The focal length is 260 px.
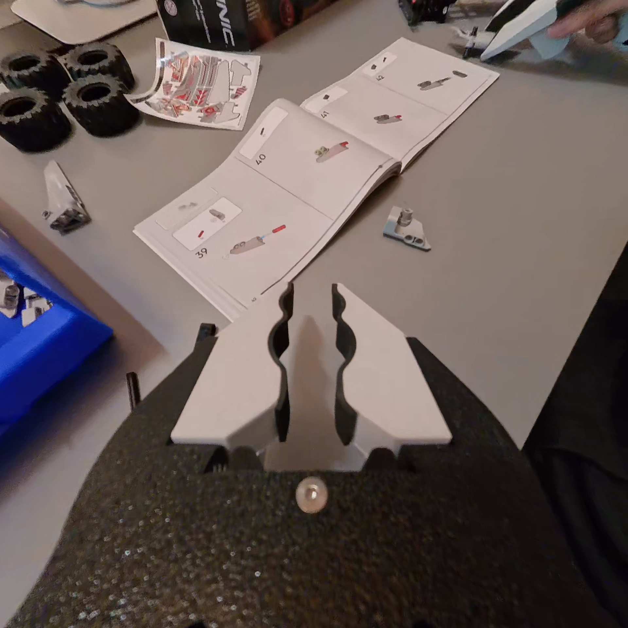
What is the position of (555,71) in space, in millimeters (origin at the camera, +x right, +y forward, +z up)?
(269, 293, 270)

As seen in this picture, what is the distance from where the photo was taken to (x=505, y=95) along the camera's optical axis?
10.92 inches

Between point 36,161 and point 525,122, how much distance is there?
1.532 feet

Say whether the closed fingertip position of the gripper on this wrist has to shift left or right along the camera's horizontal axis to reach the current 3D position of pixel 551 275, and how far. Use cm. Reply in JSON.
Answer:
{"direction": "right", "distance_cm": 17.5}

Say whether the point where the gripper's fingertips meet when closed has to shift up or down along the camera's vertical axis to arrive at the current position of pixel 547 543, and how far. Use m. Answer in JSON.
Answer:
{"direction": "down", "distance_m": 0.056}

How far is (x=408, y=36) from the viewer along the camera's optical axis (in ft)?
1.06

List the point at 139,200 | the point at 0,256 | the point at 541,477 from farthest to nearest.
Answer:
the point at 139,200 > the point at 541,477 > the point at 0,256

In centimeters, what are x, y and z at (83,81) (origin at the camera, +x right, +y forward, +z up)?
(-21.5, 24.6, 21.7)

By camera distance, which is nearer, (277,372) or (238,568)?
(238,568)

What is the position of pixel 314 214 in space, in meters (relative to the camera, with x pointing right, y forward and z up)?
(0.000, 0.208, 0.079)

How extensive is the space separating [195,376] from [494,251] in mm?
223

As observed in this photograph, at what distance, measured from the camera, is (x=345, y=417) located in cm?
7.2

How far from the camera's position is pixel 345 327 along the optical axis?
102 millimetres

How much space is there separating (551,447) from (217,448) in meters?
0.23

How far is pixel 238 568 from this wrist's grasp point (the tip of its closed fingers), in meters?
0.12

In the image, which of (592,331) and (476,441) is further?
(592,331)

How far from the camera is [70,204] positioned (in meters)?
0.20

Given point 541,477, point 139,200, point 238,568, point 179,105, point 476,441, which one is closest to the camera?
point 238,568

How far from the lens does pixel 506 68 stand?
0.969ft

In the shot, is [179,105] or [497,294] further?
[179,105]

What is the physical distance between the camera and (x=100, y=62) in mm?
264

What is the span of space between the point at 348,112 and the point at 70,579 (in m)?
0.33

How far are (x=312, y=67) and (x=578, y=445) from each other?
42.5 centimetres

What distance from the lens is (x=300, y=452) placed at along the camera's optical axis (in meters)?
0.15

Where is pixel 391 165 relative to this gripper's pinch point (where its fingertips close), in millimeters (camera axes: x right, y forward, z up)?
(60, 54, 102)

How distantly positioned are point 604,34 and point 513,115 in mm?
134

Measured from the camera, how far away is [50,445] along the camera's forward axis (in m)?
0.15
